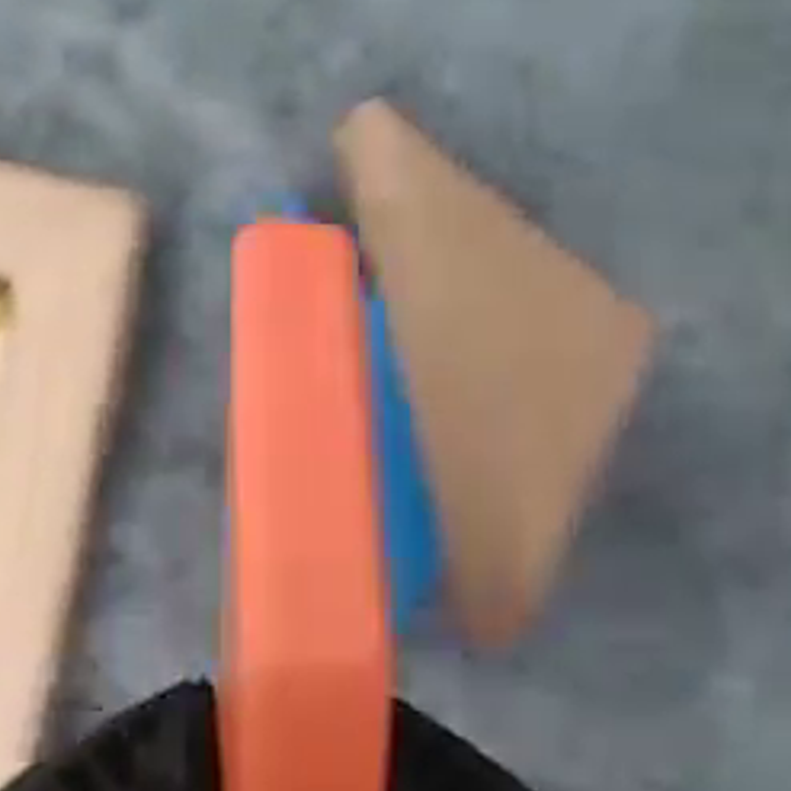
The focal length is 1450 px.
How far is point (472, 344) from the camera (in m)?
0.132
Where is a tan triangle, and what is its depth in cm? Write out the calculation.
Pixel: (517, 363)
Edges: (404, 380), (652, 318)
Span in pixels = √((652 - 404)² + (380 - 318)²) = 256 px
True span ≈ 2.5 cm
Distance from the camera = focal length · true span / span in pixels = 1450 · 2.5 / 256 = 14.2 cm
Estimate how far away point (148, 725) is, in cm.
11.7
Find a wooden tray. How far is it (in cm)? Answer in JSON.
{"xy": [56, 424], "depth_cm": 13.3}
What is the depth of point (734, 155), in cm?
13.8
